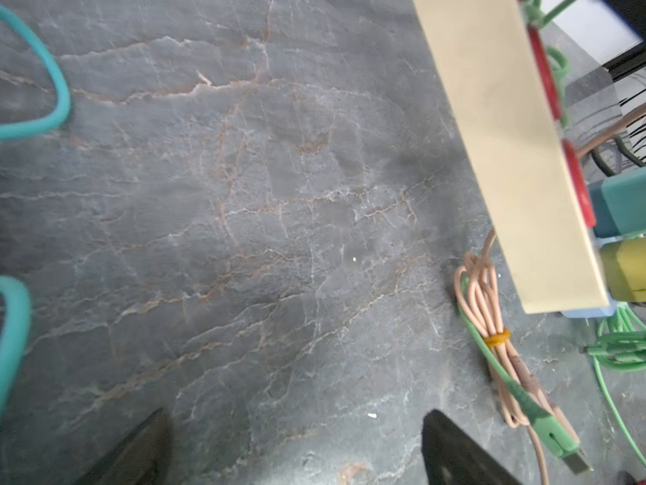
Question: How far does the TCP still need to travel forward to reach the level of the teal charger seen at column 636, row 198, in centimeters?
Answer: 14.5 centimeters

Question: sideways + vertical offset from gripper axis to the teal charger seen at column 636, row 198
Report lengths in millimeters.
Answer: 252 millimeters to the right, 29 millimeters up

